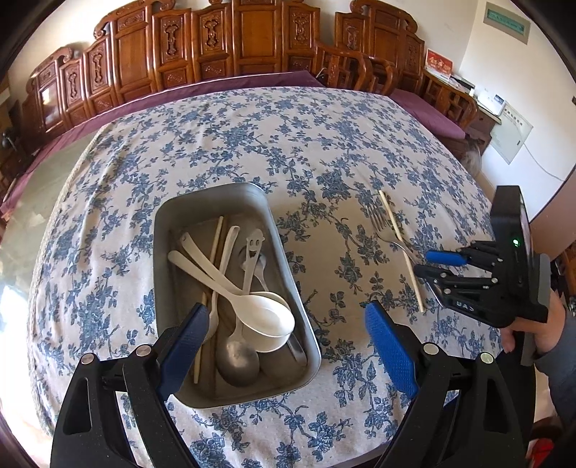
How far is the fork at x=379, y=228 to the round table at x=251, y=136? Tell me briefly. Just about 0.283 meters.
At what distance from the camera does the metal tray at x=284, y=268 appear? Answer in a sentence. I'd estimate 0.202 meters.
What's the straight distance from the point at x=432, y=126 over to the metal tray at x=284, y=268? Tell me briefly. ~1.099 meters
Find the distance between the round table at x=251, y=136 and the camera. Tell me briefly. Looks like 0.381 meters.
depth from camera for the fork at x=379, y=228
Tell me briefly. Close to 0.286 meters.
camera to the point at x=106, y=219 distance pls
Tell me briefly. Approximately 0.263 meters.
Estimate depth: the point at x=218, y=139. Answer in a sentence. That's 0.373 meters.
